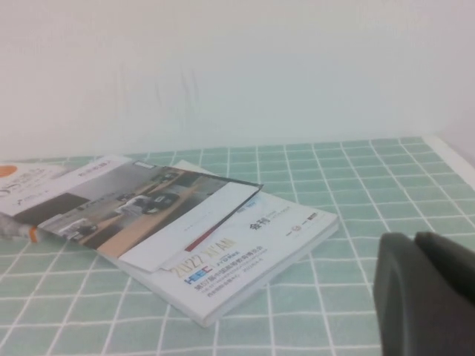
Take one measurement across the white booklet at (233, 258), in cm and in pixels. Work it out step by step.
True size ≈ 22.1 cm
Edges: (155, 292), (335, 215)
Apparent size = sqrt((335 - 155)^2 + (292 - 215)^2) = 196 px
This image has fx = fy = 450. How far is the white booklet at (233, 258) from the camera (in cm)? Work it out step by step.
Distance from the camera = focal length * true size / apparent size = 450 * 22.1 / 196 = 50.7 cm
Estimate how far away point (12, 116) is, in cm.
78.8
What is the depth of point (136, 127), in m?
0.794
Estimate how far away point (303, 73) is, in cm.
74.0
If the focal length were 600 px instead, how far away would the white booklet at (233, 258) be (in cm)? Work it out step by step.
Distance from the camera = focal length * true size / apparent size = 600 * 22.1 / 196 = 67.7 cm
